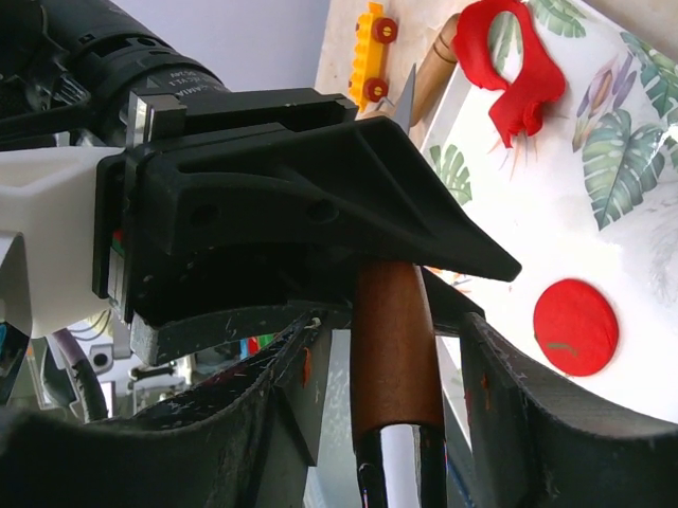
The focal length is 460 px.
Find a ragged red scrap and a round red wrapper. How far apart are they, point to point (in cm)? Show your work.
Ragged red scrap: at (537, 89), depth: about 31.7 cm
Round red wrapper: at (574, 320), depth: about 29.9 cm
Gap across the image: about 15.9 cm
Depth gap = 31.7 - 29.9 = 1.8 cm
Straight-line distance = sqrt(gap across the image^2 + depth gap^2) = sqrt(15.9^2 + 1.8^2) = 16.0 cm
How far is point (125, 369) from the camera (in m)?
3.08
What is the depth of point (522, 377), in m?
0.09
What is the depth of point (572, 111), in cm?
30.1
